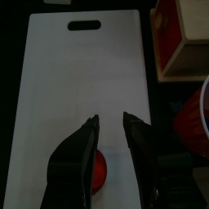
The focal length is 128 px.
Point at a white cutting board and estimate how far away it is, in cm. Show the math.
Location: (81, 81)
Endpoints: (17, 103), (150, 119)
Apparent size = sqrt((150 - 17)**2 + (119 - 103)**2) = 134 px
Actual size ~ 25.0 cm
Depth = focal length * actual size / apparent size = 128 * 25.0 / 134 = 23.9 cm
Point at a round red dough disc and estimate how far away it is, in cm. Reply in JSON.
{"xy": [96, 170], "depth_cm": 18.4}
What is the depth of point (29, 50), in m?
0.264
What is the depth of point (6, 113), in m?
0.238
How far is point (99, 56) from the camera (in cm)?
26.0
